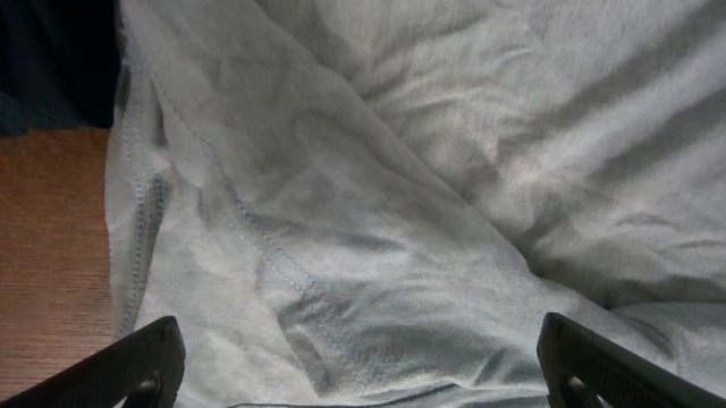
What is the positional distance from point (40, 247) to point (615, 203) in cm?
21.7

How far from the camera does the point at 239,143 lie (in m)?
0.12

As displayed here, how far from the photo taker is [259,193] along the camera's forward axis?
12.8 centimetres

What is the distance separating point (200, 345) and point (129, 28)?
0.381 ft

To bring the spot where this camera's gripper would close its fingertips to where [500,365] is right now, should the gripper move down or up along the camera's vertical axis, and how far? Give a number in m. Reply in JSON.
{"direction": "down", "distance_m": 0.031}

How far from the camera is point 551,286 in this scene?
14.0 cm

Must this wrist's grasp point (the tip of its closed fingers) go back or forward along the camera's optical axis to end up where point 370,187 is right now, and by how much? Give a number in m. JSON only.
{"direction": "forward", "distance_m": 0.033}

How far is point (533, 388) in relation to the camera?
15.0cm

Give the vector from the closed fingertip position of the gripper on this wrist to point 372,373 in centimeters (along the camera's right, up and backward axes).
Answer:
(0.4, -3.3, -5.0)

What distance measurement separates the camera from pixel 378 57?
121 mm

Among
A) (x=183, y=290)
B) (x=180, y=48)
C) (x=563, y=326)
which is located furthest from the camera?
(x=183, y=290)

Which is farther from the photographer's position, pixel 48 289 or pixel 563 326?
pixel 48 289

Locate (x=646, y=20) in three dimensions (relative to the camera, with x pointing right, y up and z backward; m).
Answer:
(0.093, 0.060, -0.120)

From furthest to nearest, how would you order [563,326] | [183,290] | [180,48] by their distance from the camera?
[183,290] > [180,48] > [563,326]

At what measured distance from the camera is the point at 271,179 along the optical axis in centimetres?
12.8

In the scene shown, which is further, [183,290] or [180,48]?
[183,290]

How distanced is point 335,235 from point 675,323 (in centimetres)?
14.0

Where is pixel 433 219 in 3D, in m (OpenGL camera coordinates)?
(0.025, -0.005, -0.132)

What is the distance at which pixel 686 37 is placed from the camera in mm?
121

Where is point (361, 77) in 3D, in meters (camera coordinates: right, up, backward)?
(-0.001, 0.042, -0.122)

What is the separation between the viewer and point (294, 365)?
0.15 m

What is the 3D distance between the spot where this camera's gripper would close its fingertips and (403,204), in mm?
51

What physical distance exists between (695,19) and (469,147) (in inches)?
3.36

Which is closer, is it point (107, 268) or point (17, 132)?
point (17, 132)

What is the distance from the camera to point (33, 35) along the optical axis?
0.10 m

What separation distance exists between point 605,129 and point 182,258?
6.27 inches

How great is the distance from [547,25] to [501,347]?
120 mm
